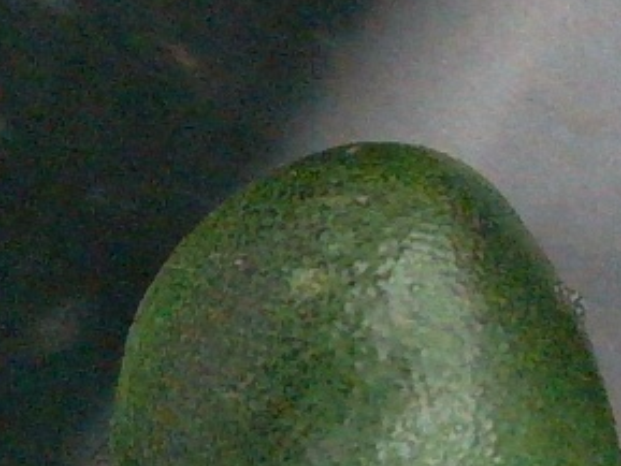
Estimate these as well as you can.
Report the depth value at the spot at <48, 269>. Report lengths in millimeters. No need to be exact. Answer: ~225mm
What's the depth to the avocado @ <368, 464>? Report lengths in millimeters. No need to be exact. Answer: ~74mm
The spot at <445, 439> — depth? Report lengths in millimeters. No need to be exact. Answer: ~74mm
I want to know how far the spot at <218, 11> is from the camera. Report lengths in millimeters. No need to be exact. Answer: ~210mm
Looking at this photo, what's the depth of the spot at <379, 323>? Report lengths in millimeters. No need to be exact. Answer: ~76mm
